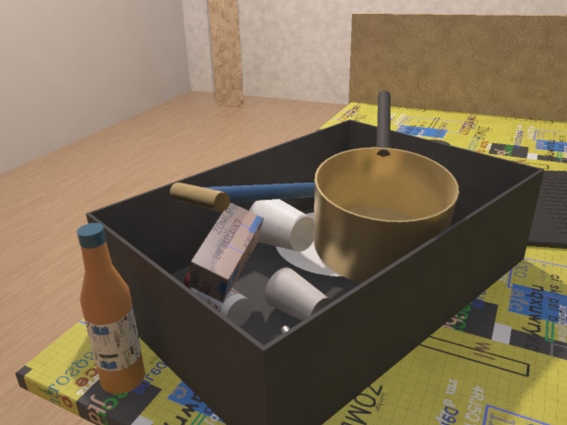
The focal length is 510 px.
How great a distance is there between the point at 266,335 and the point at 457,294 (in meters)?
0.28

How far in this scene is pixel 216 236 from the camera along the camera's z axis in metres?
0.73

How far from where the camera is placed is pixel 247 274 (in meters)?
0.90

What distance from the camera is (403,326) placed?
0.69 meters

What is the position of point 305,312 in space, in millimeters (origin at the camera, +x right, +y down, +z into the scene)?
(31, 143, 738)

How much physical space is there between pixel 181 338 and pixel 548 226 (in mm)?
739

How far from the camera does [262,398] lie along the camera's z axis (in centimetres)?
52.5

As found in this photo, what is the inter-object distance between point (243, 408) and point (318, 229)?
0.29 metres

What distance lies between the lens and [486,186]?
3.046 ft

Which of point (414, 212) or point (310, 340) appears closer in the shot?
point (310, 340)

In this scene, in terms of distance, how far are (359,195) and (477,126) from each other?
0.85m

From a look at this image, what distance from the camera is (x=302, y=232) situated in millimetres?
881

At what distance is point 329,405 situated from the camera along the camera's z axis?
0.62 metres

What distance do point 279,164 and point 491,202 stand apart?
15.65 inches

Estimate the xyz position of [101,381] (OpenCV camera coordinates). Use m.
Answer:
(-0.239, 0.222, 0.662)

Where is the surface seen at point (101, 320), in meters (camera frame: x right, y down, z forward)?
(-0.218, 0.130, 0.605)

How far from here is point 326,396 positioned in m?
0.60

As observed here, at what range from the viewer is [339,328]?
22.55 inches

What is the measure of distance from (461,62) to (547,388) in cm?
119.2
